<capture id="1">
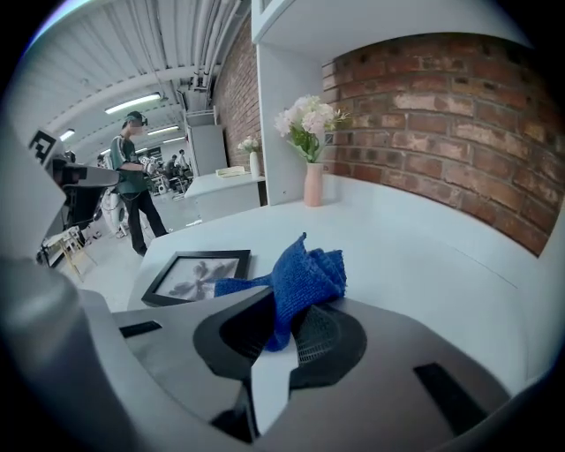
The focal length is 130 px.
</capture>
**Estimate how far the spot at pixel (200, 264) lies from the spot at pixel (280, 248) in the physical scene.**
Approximately 14.0cm

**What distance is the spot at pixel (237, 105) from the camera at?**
Approximately 115.0cm

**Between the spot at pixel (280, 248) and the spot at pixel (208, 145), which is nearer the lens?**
The spot at pixel (280, 248)

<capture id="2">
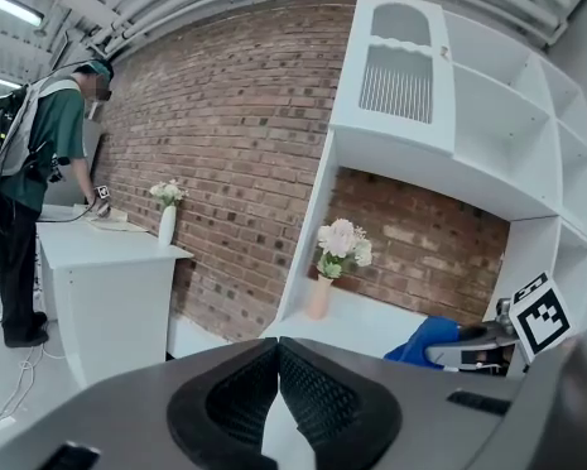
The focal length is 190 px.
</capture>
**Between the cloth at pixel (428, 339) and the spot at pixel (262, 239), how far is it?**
Approximately 67.9cm

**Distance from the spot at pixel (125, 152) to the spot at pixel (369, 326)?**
Approximately 185.9cm

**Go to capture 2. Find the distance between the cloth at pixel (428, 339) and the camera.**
Approximately 22.5cm

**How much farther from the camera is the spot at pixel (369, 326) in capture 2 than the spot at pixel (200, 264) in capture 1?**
40.4cm

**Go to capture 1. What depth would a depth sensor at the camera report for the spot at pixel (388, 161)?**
Approximately 33.1cm

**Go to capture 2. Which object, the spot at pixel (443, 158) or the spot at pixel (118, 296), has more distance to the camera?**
The spot at pixel (118, 296)

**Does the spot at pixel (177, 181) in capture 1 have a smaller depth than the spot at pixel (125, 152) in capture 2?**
No

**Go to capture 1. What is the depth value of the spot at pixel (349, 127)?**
Approximately 39.6cm

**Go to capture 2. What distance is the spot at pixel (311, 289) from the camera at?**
Approximately 66.5cm

